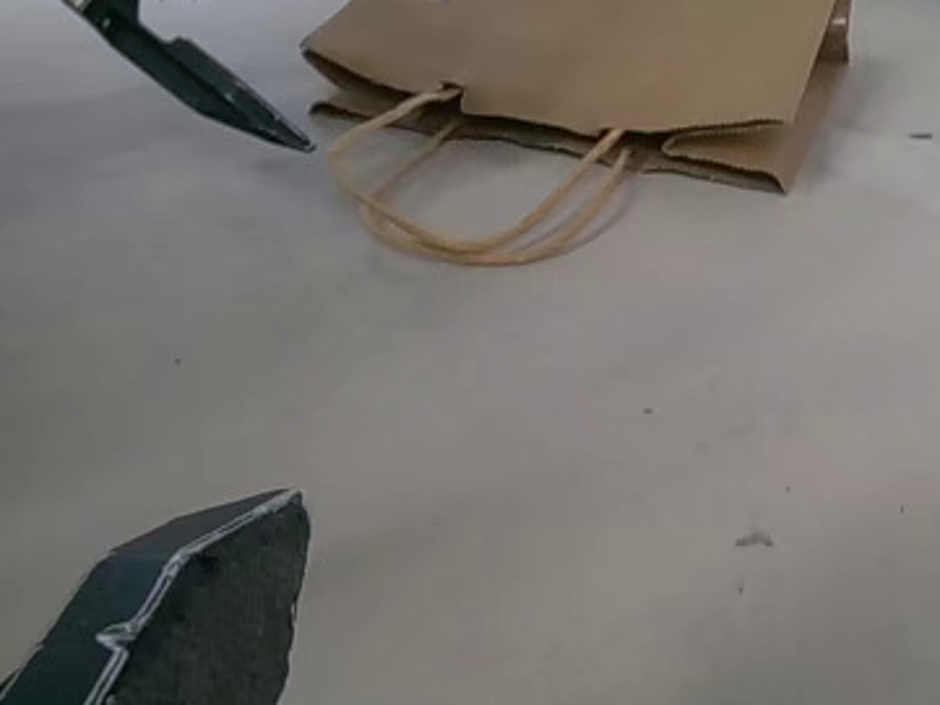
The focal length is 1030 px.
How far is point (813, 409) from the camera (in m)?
0.257
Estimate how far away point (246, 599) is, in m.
0.086
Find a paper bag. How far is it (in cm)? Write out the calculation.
Pixel: (647, 42)
Edges: (333, 81), (828, 92)
Apparent size = √((828 - 333)² + (92 - 81)²) = 495 px
Physical size ≈ 19.8 cm
Distance from the camera = focal length · physical size / apparent size = 1030 · 19.8 / 495 = 41.2 cm
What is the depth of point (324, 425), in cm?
25.2
